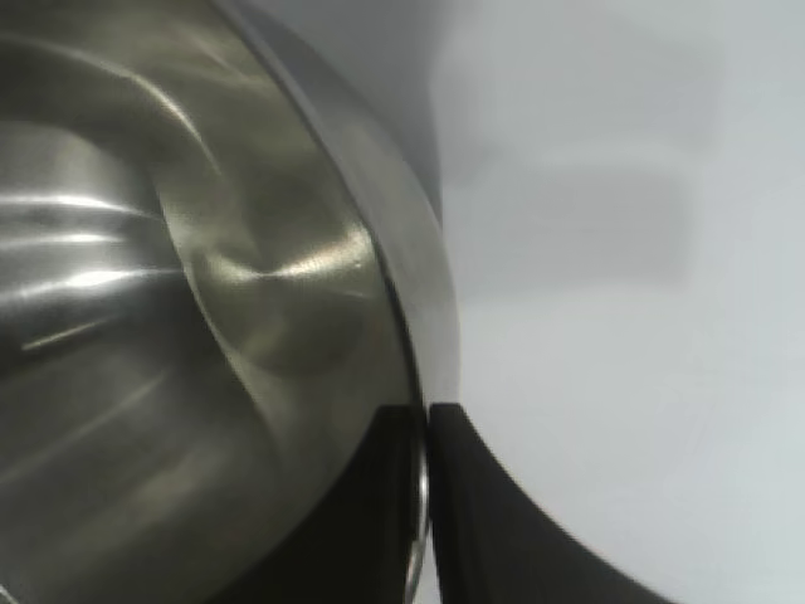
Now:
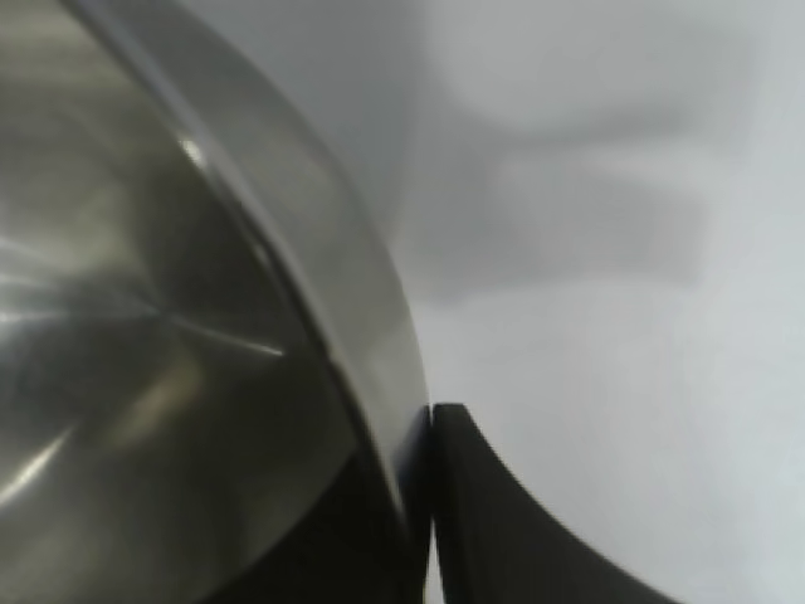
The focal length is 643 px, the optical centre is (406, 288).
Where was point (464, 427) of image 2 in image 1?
on the gripper
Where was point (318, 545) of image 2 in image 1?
on the gripper
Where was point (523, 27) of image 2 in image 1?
out of view
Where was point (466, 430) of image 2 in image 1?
on the gripper
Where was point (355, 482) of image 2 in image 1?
on the gripper
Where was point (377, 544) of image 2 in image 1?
on the gripper
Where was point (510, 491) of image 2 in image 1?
on the gripper
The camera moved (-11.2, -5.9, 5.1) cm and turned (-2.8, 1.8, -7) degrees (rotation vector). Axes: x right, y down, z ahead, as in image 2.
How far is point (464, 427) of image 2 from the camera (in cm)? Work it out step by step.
In image 1: it moves with the camera, so can't triangulate
Depth ≈ 10.8 cm
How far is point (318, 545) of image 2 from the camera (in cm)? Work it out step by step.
In image 1: it moves with the camera, so can't triangulate
Depth ≈ 7.4 cm
